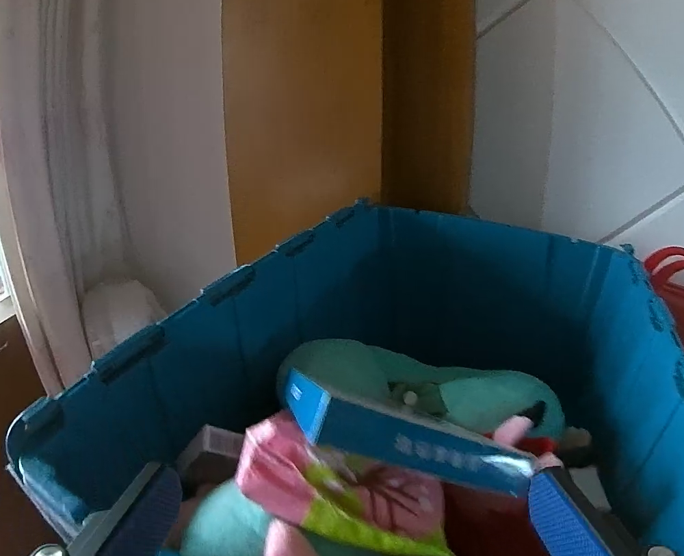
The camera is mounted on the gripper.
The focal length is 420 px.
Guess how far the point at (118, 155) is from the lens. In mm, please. Depth: 1092 mm.
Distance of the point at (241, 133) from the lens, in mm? It's about 704 mm away.
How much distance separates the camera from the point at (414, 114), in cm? It's about 61.7 cm away.
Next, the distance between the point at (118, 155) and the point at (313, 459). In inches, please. Estimated: 48.1 in.
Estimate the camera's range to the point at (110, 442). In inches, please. Around 9.2 in.
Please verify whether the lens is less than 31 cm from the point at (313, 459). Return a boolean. True
